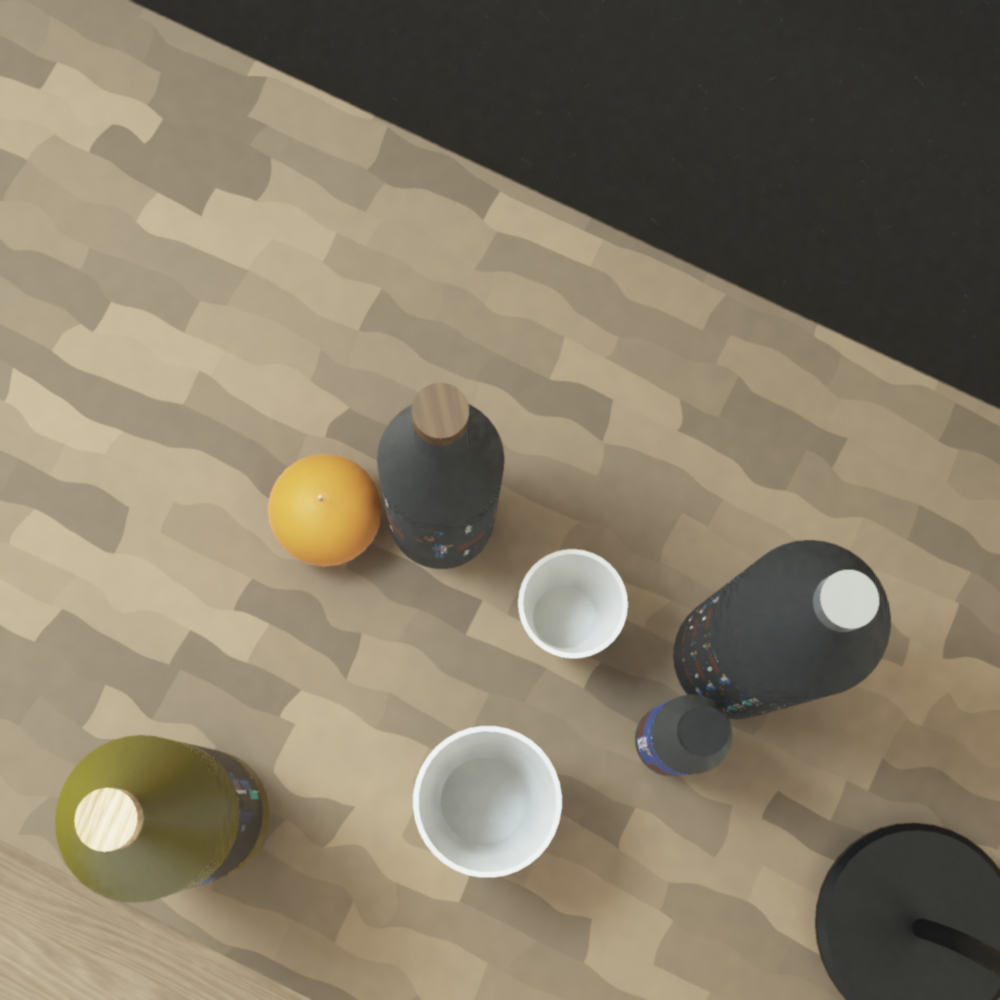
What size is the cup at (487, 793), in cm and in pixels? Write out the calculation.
Actual span ≈ 9.1 cm
Edges: (487, 726), (487, 876)
Span in the image = 876 - 726 = 150 px
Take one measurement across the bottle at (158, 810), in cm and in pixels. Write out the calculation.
Actual span ≈ 8.6 cm
Edges: (134, 736), (185, 889)
Span in the image = sqrt((185 - 134)^2 + (889 - 736)^2) = 161 px
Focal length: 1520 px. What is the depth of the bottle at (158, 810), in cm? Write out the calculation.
Distance = focal length * actual span / span in the image = 1520 * 8.6 / 161 = 81.2 cm
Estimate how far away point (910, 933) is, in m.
1.03
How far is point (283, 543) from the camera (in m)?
1.03
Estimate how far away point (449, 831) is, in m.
1.03
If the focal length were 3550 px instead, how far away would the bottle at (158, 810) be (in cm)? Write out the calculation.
Distance = focal length * actual span / span in the image = 3550 * 8.6 / 161 = 189.6 cm
